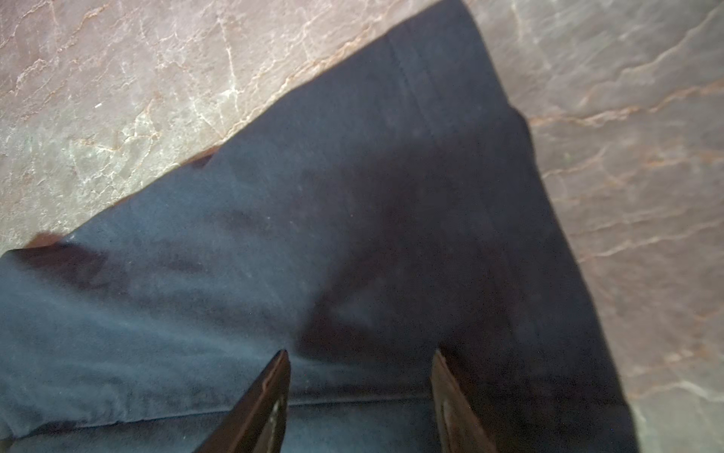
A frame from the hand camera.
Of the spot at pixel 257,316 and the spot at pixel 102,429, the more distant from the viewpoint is the spot at pixel 102,429.
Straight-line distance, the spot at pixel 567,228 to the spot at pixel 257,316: 13 cm.
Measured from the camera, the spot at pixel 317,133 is 11 cm away.
